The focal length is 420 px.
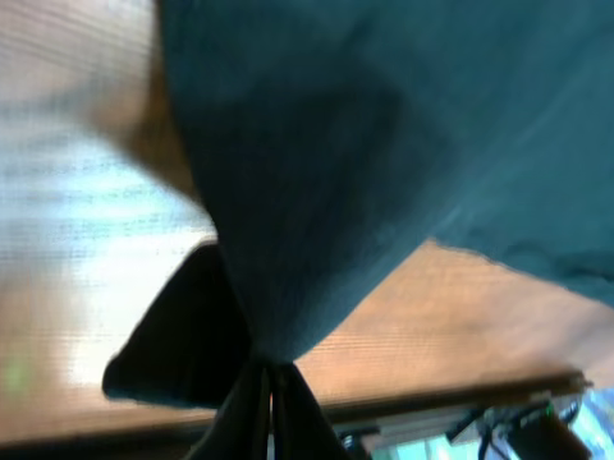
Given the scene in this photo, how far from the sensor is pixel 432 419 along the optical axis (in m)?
0.408

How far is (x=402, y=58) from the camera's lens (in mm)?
161

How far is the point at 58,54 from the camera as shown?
0.113 m

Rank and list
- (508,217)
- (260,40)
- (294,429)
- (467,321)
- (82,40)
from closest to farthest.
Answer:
(294,429) → (82,40) → (260,40) → (508,217) → (467,321)

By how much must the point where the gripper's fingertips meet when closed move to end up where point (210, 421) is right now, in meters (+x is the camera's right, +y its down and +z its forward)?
(-0.057, 0.095, 0.180)

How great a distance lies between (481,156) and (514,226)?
7.8 cm

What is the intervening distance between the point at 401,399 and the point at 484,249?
18.4 cm

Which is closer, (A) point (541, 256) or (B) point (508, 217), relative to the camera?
(B) point (508, 217)

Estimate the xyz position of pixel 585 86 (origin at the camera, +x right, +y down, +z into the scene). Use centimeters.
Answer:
(13.4, -7.0, 21.1)

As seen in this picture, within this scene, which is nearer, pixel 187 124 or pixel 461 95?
pixel 187 124

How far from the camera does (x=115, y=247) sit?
0.525ft

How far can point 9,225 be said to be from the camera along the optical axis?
0.449 feet

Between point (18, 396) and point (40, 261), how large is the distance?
0.288ft

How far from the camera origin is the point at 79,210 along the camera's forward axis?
0.473 feet

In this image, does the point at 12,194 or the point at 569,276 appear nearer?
the point at 12,194

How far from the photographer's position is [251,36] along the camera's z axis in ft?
0.434

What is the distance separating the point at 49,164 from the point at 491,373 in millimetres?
446

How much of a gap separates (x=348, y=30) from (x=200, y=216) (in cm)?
8.9

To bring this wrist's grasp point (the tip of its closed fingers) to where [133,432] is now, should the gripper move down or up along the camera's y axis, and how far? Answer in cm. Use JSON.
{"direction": "down", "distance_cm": 9.1}

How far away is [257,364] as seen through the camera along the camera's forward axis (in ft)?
0.283

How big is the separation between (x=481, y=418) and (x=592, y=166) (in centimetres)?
30.1

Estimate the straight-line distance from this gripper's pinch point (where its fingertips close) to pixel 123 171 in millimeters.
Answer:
92

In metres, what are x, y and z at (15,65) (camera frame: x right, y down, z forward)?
(-0.082, -0.046, 0.110)

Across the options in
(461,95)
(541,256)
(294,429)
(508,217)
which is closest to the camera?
(294,429)

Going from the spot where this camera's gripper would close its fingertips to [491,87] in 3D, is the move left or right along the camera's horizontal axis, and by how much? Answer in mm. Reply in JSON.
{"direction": "right", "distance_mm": 89}

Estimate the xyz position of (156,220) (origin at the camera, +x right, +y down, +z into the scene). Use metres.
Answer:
(-0.060, -0.004, 0.160)

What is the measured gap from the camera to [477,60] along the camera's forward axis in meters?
0.176
